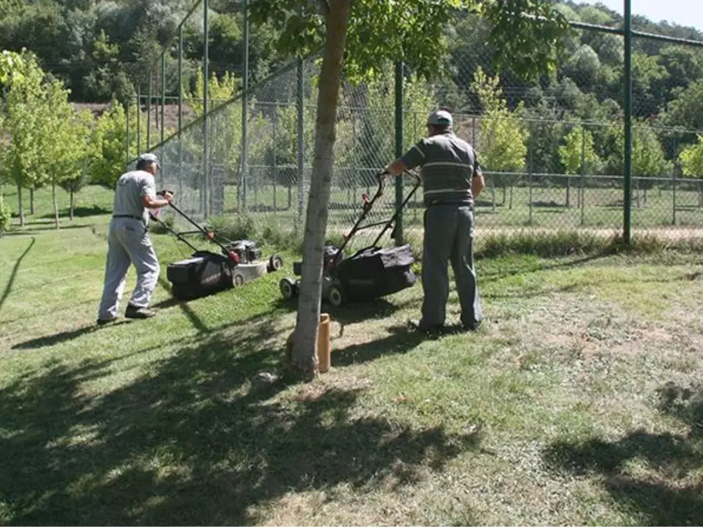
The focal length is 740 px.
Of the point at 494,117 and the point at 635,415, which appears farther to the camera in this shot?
the point at 494,117

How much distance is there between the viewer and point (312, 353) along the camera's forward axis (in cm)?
499

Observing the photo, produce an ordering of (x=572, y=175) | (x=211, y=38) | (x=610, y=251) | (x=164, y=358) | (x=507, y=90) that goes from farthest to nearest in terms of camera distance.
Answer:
(x=211, y=38), (x=572, y=175), (x=507, y=90), (x=610, y=251), (x=164, y=358)

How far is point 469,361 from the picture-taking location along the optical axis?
5269mm

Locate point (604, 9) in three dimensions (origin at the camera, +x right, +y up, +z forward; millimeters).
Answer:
(3173, 3189, 9288)

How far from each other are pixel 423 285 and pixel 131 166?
22370mm

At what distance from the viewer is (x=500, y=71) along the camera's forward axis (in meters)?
5.06

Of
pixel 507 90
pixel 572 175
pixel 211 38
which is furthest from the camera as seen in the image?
pixel 211 38

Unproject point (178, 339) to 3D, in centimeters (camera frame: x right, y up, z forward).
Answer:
(-156, -69, 668)

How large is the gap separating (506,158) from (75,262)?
1047 centimetres

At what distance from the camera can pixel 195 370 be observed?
220 inches

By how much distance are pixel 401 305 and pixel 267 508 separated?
3.74 meters

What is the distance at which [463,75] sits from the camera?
918 cm

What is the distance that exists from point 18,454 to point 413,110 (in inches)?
304

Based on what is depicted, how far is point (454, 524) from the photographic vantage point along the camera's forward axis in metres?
3.20

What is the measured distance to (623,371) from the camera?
16.2ft

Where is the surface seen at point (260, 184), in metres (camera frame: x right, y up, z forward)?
(-1.59, 1.38, 12.99)

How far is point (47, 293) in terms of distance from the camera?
10.1 meters

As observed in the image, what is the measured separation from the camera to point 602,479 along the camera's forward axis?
3.50 metres

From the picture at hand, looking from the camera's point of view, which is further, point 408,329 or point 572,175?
point 572,175

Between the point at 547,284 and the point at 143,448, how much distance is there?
454 cm

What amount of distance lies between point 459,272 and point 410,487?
2.76 m
